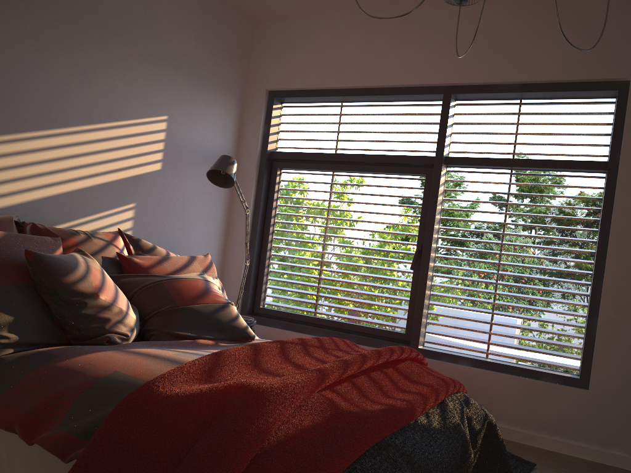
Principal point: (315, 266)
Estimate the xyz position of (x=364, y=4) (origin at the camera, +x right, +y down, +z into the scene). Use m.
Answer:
(0.36, -1.93, 4.02)

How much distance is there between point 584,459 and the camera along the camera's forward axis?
334 cm

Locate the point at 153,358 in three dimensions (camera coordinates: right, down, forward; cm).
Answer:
(-61, 35, 206)

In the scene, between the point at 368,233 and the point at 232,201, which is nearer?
the point at 368,233

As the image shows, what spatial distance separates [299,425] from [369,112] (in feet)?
10.5

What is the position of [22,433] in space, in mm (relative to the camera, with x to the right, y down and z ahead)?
(-931, 530, 1733)

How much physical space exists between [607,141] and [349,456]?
3023 mm

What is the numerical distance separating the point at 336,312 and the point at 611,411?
6.51ft

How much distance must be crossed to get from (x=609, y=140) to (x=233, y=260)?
2888 mm

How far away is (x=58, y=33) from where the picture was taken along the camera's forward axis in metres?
3.00

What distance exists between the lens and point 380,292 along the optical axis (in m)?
4.17

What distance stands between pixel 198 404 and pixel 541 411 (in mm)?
2633

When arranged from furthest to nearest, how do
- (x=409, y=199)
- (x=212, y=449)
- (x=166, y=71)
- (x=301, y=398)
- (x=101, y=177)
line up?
(x=409, y=199), (x=166, y=71), (x=101, y=177), (x=301, y=398), (x=212, y=449)

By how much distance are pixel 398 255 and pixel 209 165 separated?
1635 mm

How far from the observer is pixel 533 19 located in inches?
142

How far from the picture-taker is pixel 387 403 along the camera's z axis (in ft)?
6.52

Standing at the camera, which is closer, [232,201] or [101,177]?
[101,177]

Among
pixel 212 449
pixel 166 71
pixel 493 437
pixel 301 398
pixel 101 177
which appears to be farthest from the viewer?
pixel 166 71

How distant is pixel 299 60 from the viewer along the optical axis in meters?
4.38

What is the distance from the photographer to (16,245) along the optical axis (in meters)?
2.34

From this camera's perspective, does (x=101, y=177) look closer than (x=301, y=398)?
No

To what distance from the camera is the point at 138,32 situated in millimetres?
3492

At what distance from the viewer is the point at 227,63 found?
4.33 meters
